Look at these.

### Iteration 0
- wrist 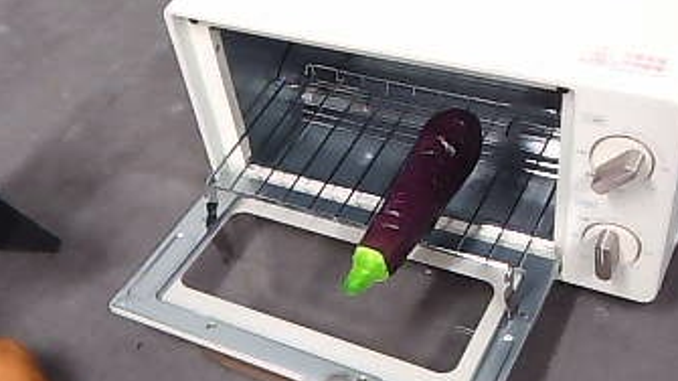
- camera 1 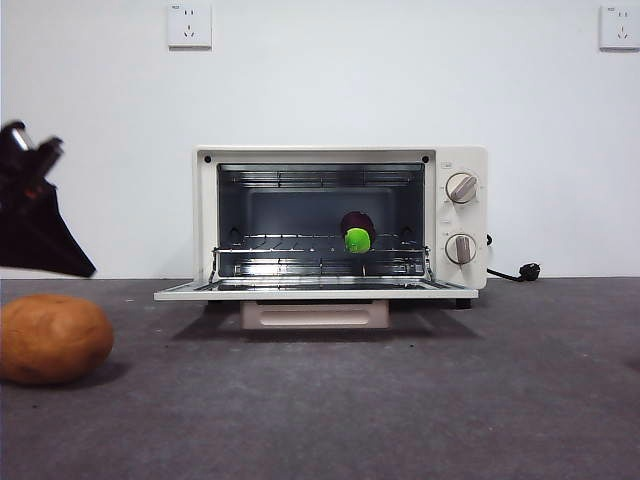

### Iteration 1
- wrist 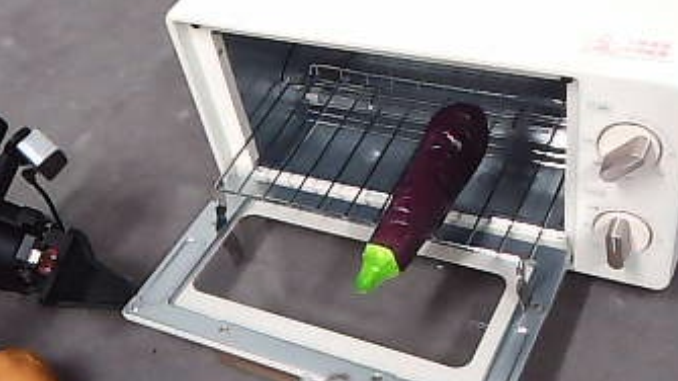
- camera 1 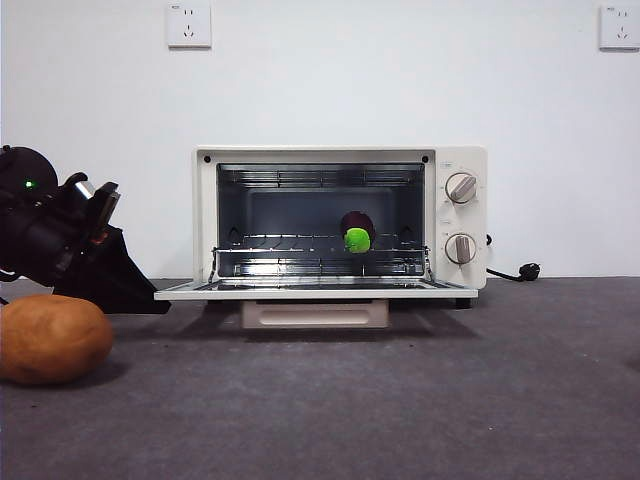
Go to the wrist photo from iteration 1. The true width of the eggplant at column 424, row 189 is 4.0 centimeters.
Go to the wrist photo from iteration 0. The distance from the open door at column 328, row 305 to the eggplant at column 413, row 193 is 13.2 centimeters.
